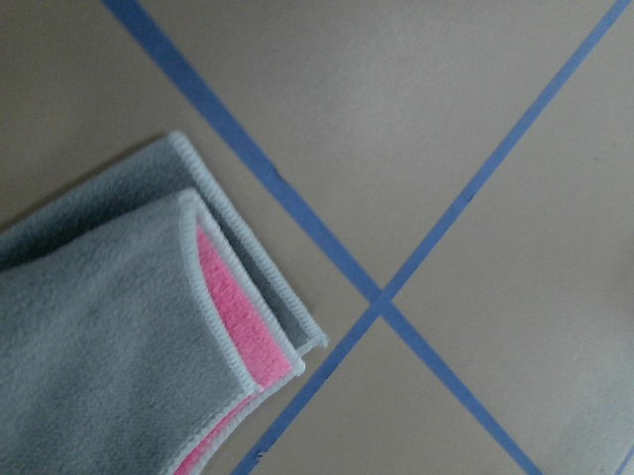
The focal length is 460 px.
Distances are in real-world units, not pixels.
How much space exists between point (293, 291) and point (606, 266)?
0.276m

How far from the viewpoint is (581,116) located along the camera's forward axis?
0.308 meters

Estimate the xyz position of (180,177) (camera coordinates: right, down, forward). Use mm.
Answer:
(-56, -26, 191)

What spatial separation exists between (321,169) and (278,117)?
0.033m

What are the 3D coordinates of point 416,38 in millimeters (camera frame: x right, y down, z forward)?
(51, -102, 233)

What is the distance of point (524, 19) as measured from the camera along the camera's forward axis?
0.265 meters

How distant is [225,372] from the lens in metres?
0.202

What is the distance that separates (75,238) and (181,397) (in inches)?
3.10

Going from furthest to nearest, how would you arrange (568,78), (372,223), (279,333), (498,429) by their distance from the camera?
(498,429)
(568,78)
(372,223)
(279,333)

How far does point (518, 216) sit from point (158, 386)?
9.36 inches

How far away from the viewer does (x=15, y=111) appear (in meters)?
0.161

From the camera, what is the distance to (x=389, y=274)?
10.19 inches

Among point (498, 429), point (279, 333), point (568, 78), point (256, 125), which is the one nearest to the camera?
point (256, 125)

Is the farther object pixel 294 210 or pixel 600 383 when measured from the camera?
pixel 600 383

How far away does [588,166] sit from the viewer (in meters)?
0.324

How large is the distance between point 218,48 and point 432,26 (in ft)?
0.376

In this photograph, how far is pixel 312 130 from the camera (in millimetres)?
217

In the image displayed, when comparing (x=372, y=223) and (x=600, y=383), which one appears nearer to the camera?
(x=372, y=223)

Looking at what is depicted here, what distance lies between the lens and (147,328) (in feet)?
0.607

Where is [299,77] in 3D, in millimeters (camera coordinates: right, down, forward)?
(-8, -73, 208)

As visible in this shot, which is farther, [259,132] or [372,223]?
[372,223]

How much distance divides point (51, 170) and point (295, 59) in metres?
0.110

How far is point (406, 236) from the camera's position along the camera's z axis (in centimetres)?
25.9
